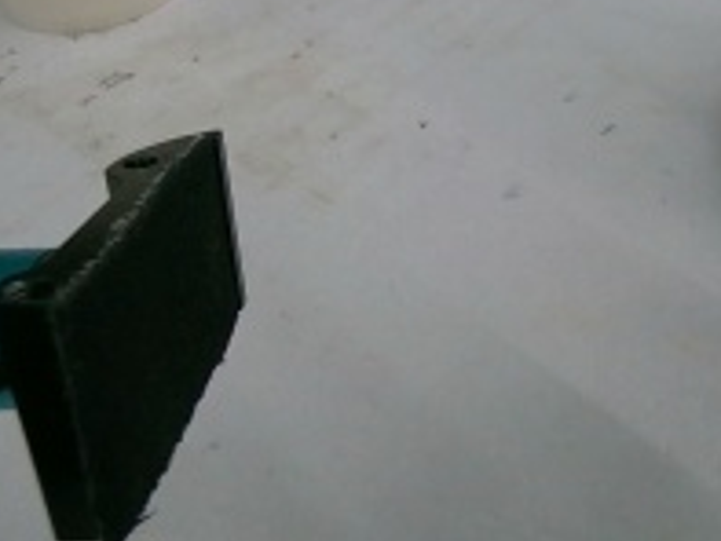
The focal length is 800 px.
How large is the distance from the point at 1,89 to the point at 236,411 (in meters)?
0.125

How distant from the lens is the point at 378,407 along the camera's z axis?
0.460 ft

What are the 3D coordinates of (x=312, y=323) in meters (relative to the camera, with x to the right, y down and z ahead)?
(-0.008, 0.010, 0.154)

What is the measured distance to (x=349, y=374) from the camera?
0.476ft

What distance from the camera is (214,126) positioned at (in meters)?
0.198

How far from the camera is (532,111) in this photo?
0.620 ft

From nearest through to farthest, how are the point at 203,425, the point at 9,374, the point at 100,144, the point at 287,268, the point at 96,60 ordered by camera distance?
the point at 9,374 < the point at 203,425 < the point at 287,268 < the point at 100,144 < the point at 96,60

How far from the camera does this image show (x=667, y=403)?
0.133m

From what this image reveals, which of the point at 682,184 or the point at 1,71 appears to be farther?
the point at 1,71

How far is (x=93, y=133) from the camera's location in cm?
20.1

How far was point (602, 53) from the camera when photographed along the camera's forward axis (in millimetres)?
202

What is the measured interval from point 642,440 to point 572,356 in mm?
20

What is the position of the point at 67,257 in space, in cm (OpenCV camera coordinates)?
(-2.6, -0.1, 7.7)

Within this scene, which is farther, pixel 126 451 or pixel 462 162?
pixel 462 162

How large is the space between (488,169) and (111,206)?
4.20 inches

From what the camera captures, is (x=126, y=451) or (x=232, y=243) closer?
(x=126, y=451)

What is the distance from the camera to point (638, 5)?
8.51 inches

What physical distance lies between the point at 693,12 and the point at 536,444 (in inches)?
5.69

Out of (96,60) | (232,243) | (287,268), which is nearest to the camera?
(232,243)

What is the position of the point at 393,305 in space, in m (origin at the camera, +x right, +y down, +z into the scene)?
(0.007, 0.007, 0.154)

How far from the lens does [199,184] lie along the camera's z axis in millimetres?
100

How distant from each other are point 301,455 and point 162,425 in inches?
1.95
